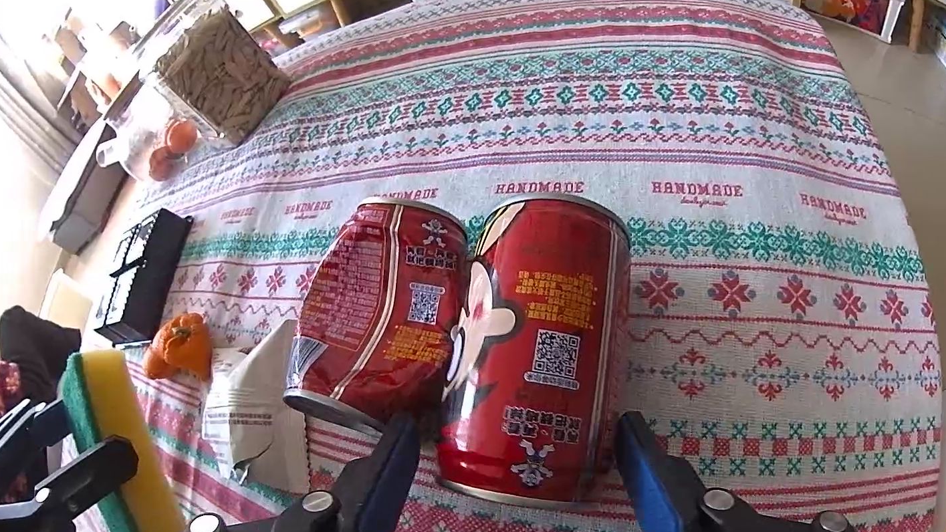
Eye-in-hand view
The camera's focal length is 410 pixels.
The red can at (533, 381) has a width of 47 millimetres.
